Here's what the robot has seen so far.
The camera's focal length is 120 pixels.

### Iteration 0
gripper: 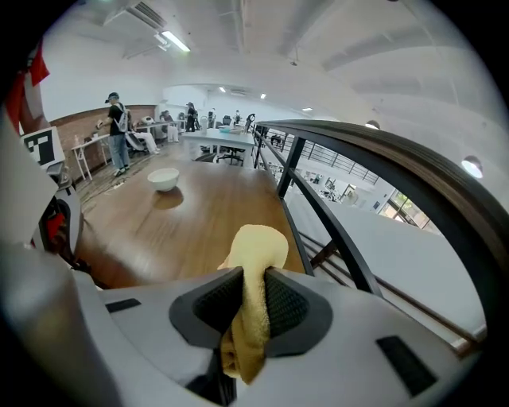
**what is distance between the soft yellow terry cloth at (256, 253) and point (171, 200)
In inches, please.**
Approximately 12.4 inches.

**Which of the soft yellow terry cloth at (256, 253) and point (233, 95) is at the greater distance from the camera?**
The farther one is point (233, 95).

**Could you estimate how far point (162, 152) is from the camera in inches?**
About 107.7 inches.

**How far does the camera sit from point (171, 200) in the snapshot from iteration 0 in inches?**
I'd say 12.0 inches.


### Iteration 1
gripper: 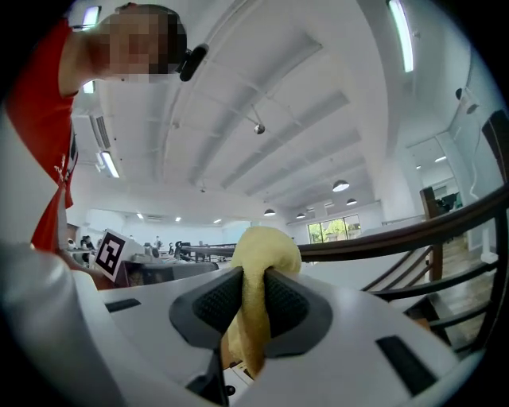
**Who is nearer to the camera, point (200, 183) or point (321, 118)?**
Pretty sure it's point (321, 118).

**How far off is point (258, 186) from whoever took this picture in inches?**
That's 215.5 inches.

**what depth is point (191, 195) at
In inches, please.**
Point (191, 195) sits about 178.7 inches away.

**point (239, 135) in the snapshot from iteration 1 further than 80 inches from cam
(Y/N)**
Y.

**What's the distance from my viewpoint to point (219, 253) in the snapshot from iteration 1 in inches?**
Approximately 43.6 inches.

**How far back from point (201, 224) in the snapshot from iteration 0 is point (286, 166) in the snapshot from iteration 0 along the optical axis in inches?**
Looks like 13.1 inches.

